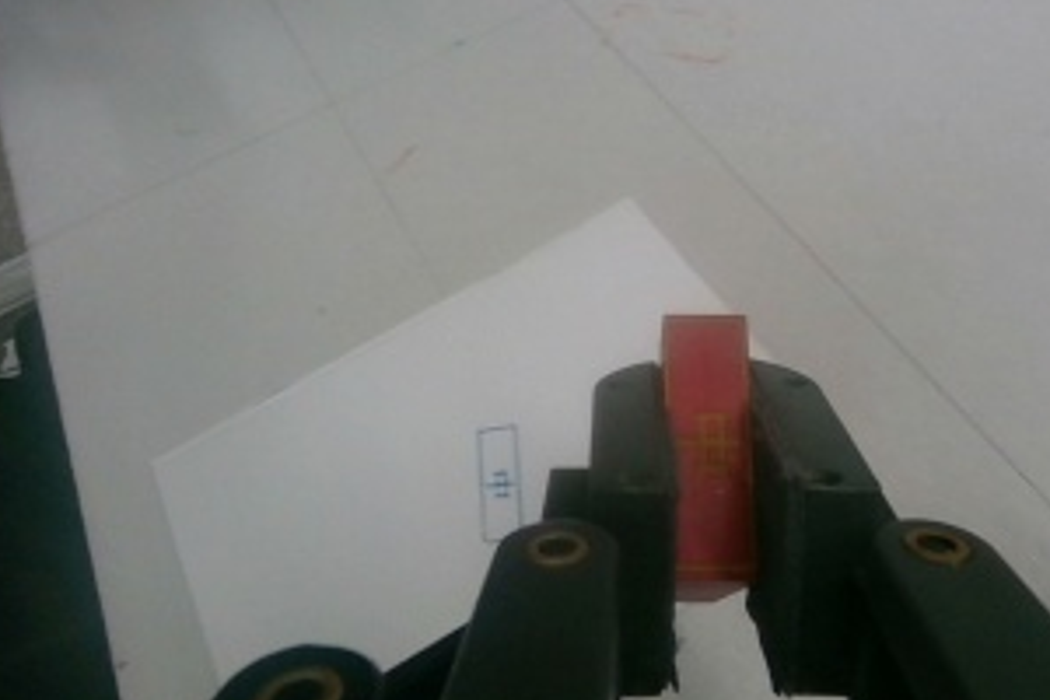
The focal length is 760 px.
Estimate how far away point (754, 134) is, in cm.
23.3
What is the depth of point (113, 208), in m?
0.246
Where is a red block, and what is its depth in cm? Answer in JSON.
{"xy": [708, 376], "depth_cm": 9.8}
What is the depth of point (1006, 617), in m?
0.061
